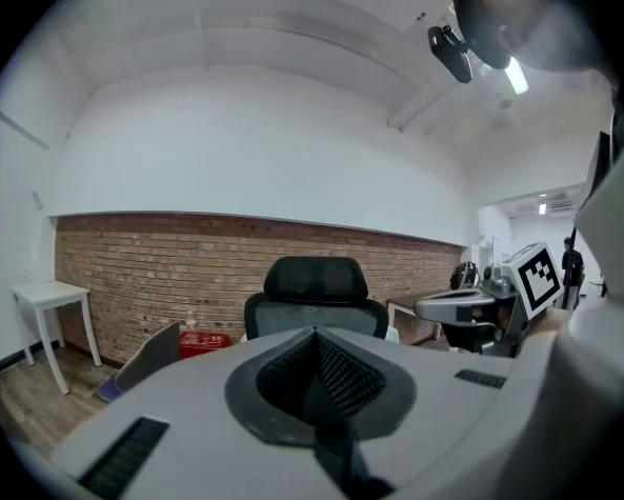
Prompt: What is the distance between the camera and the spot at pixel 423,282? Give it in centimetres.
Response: 172.5

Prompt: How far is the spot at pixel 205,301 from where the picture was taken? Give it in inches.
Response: 38.9

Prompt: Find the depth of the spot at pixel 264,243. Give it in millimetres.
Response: 1148

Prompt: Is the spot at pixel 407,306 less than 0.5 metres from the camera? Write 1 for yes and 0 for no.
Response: 0

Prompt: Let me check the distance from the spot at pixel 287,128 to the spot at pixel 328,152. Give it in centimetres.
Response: 38.5

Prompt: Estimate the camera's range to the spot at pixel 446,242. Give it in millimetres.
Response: 1720

